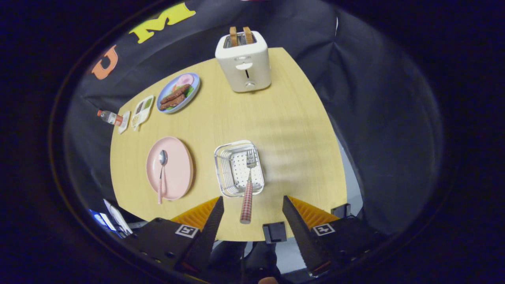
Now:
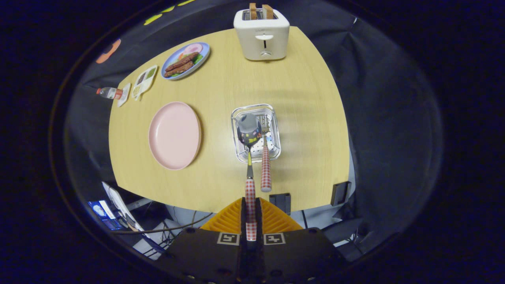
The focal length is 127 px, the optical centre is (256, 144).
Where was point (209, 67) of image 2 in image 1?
[200, 100]
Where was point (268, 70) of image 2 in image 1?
[254, 101]
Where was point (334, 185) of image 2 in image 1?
[332, 209]
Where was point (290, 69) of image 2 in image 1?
[276, 97]
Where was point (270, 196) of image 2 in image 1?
[264, 225]
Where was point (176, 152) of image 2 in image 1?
[170, 184]
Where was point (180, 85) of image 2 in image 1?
[173, 119]
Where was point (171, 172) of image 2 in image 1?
[168, 202]
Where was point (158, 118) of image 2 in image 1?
[154, 150]
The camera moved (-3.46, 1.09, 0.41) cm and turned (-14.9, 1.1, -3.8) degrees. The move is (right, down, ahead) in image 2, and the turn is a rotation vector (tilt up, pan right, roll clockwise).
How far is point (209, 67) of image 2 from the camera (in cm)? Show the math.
Match in image 1: (200, 100)
Lens distortion: too large to triangulate
Estimated depth: about 31.9 cm
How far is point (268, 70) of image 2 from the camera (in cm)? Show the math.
Match in image 1: (254, 101)
Lens distortion: too large to triangulate
Estimated depth: about 30.6 cm
